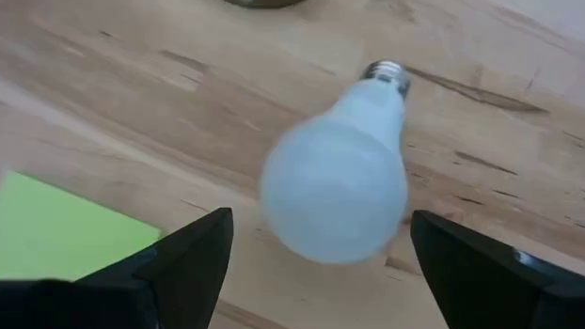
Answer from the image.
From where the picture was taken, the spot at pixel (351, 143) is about 0.106m away.
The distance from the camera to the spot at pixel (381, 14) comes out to 0.182m.
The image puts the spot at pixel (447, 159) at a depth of 0.166m.
